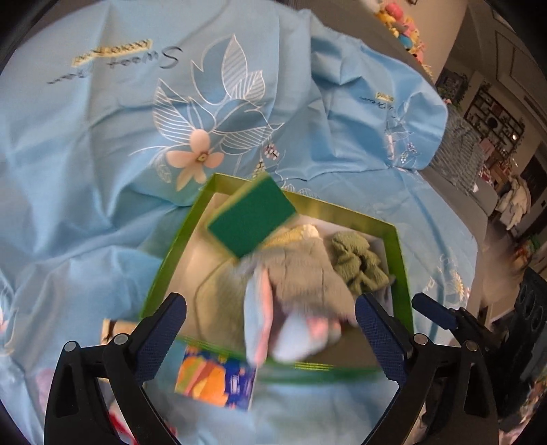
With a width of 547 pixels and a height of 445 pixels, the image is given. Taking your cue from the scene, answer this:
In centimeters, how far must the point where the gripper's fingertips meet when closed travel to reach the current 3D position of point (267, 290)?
1.2

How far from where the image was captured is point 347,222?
0.287 metres

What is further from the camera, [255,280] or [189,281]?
[189,281]

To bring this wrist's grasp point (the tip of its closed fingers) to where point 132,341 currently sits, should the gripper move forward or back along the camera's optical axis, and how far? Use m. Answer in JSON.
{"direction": "back", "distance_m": 0.068}

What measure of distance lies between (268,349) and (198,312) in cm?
10.4

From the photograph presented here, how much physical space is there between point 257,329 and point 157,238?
196 mm

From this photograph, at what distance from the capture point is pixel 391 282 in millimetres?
236

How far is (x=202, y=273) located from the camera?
246mm

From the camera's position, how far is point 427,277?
0.327 m

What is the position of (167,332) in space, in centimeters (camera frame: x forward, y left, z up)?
(8.4, 5.0, -4.7)

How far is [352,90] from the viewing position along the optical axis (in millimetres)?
340

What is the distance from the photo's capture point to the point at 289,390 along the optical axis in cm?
18.2

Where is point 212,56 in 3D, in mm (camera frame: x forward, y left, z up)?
(180, 71, 213)

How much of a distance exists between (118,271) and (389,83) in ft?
2.313

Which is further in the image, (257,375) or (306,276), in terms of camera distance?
(257,375)

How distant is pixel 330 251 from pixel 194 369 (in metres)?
0.232

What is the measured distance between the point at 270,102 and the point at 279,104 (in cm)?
1.7

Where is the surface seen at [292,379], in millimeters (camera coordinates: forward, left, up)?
(190, -23, -160)

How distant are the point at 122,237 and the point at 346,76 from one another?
0.480 m

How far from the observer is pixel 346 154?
0.451 metres

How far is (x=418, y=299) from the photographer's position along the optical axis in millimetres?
163

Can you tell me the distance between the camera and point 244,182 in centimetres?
26.3

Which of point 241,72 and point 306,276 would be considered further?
point 241,72

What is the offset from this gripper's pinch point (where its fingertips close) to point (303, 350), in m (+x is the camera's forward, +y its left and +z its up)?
(0.007, -0.024, -0.052)

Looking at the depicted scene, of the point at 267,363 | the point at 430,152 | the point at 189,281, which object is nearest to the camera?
the point at 267,363

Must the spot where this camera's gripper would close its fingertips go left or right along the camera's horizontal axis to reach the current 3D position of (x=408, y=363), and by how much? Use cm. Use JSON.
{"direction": "right", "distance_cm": 5.0}

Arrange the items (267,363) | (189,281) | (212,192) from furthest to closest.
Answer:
(212,192) → (189,281) → (267,363)
